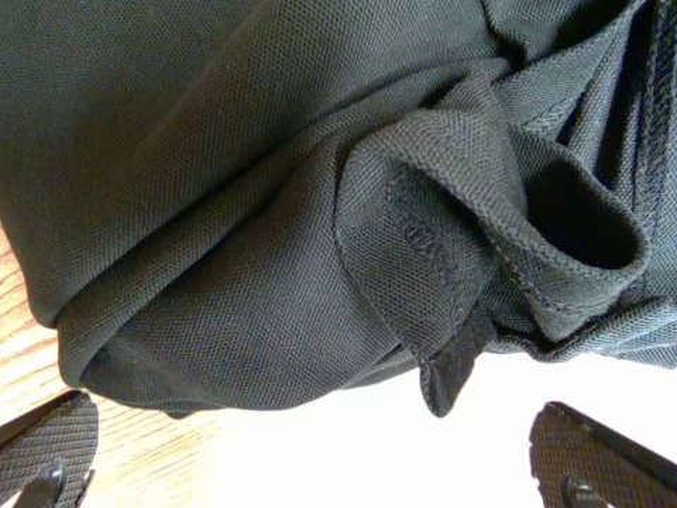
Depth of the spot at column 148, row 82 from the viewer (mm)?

119 millimetres

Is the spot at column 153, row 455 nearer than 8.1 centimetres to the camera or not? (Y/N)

N

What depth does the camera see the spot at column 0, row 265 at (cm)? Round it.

15 centimetres

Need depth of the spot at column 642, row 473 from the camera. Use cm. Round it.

7 centimetres

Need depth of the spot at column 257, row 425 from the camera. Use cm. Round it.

20 centimetres

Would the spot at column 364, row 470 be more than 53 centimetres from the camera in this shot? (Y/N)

N

